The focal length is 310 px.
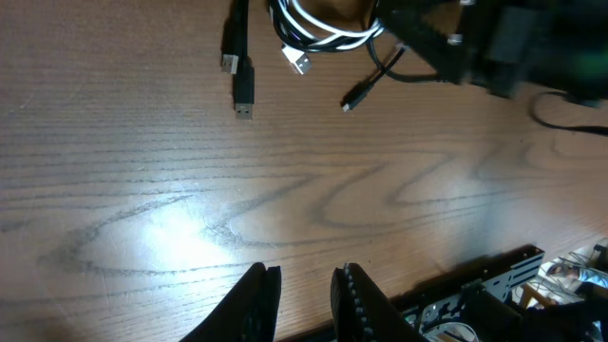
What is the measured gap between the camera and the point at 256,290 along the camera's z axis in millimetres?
77

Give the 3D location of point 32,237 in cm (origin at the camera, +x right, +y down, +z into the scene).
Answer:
(-18.8, 4.5, 21.1)

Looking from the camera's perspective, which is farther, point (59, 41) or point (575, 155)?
point (575, 155)

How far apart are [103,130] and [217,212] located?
0.105 metres

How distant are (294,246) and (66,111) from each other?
218 mm

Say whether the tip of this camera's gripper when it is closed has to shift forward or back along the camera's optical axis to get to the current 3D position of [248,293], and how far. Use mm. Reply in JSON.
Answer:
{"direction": "back", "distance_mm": 23}

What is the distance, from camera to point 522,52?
15.8 cm

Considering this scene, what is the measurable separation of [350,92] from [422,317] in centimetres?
32.4

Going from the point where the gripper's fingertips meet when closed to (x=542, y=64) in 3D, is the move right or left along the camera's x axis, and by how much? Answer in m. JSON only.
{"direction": "right", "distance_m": 0.135}

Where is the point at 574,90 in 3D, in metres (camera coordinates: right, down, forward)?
(0.155, -0.047, 0.176)

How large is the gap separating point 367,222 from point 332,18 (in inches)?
8.39

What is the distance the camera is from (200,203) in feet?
0.839

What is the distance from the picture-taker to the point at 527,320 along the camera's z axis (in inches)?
15.45

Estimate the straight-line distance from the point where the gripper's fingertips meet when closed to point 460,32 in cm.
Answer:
16.4

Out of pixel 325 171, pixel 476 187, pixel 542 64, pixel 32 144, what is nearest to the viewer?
pixel 542 64

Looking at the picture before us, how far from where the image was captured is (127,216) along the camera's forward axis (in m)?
0.233

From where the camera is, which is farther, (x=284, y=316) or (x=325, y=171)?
(x=284, y=316)

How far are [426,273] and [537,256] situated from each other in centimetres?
25.8

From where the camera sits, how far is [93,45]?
18.9 cm

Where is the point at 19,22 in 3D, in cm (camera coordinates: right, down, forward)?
(-16.1, -8.4, 17.2)

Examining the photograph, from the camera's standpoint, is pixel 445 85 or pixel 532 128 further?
pixel 532 128

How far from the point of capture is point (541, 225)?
546 millimetres

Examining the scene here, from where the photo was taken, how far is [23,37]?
6.88 inches

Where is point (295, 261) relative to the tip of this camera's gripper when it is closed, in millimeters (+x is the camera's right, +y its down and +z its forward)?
(-9, 60, 227)

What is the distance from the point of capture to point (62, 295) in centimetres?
23.2

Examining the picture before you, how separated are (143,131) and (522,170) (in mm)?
497

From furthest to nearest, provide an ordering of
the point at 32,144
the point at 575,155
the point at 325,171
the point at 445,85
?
the point at 575,155 → the point at 445,85 → the point at 325,171 → the point at 32,144
